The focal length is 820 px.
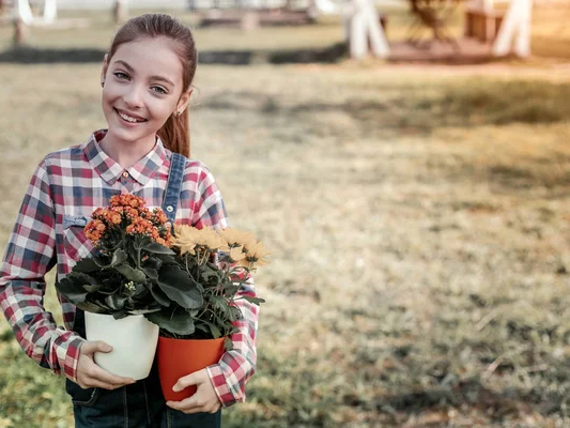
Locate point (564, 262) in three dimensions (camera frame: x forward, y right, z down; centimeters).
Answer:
(476, 163, 28)

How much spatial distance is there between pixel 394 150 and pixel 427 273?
3.48 metres

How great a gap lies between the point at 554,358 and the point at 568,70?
10303 mm

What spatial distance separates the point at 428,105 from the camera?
33.6 feet

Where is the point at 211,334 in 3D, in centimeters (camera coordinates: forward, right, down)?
(158, -14, 23)

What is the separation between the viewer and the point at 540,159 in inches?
291

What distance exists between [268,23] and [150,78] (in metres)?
22.8

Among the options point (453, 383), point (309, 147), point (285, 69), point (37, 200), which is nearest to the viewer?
point (37, 200)

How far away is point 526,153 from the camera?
7662 millimetres

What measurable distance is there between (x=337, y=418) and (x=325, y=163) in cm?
444

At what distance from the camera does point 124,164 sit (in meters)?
1.76

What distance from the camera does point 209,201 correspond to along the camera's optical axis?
5.91 ft

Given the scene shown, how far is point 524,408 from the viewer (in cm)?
322

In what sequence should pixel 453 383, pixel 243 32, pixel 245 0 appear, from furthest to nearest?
pixel 245 0
pixel 243 32
pixel 453 383

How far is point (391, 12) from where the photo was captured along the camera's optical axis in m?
28.4

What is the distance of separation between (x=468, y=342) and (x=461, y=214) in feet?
6.98

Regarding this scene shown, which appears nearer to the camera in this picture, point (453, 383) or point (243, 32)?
point (453, 383)

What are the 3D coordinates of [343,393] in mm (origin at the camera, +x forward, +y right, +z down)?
(3344, 240, 732)

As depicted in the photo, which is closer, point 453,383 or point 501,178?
point 453,383

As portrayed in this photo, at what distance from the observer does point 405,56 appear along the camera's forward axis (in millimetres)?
14547

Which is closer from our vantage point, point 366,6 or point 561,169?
point 561,169

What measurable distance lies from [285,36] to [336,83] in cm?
828

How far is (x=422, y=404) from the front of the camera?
3279mm
